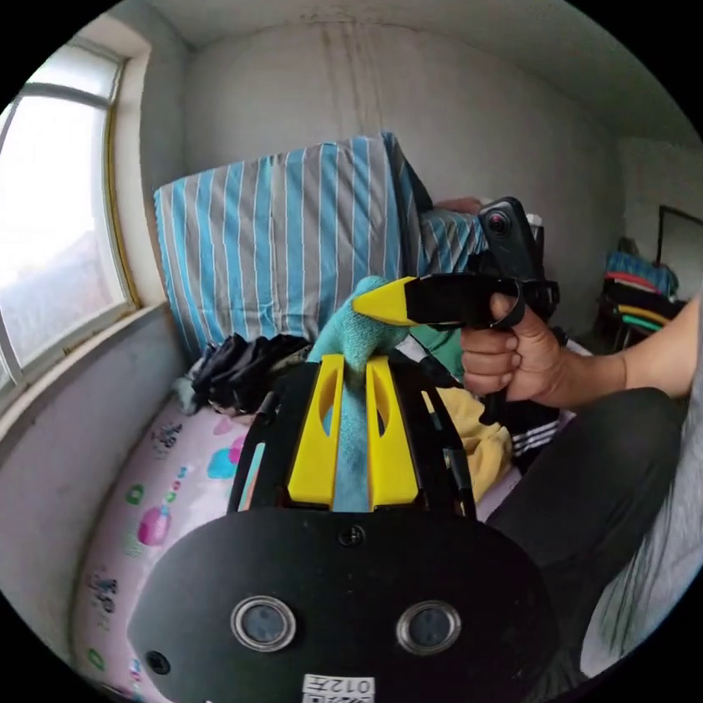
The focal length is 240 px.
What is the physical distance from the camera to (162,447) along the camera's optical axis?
2.536 ft

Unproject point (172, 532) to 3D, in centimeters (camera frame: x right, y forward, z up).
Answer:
(-55.2, 46.0, -56.2)

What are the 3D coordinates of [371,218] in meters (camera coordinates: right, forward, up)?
(0.096, 0.993, 0.613)

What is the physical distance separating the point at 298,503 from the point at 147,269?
1.607 m

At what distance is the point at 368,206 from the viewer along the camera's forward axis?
97.0cm

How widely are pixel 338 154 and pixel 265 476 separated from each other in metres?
1.249

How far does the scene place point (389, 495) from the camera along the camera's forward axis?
0.061 metres

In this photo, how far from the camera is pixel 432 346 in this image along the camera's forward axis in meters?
0.946

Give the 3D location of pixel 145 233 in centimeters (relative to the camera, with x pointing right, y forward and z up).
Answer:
(-114.6, 91.5, 67.7)

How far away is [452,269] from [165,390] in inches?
69.88

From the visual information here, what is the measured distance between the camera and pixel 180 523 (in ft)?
1.628

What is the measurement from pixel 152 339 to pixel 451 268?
1.710 meters

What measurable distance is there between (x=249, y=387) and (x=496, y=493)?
2.933 feet

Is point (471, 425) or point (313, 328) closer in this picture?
point (471, 425)

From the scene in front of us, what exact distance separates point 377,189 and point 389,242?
10.31 inches

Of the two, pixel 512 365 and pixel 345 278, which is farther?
pixel 345 278

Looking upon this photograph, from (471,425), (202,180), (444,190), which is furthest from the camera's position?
(444,190)

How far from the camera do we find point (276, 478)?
63 millimetres

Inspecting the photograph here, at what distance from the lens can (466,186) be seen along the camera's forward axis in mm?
1434

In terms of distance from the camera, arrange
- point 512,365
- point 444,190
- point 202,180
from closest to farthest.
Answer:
point 512,365 → point 202,180 → point 444,190

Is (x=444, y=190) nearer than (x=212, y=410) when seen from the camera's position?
No

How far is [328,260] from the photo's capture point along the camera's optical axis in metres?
1.048

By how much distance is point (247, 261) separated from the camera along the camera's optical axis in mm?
1022
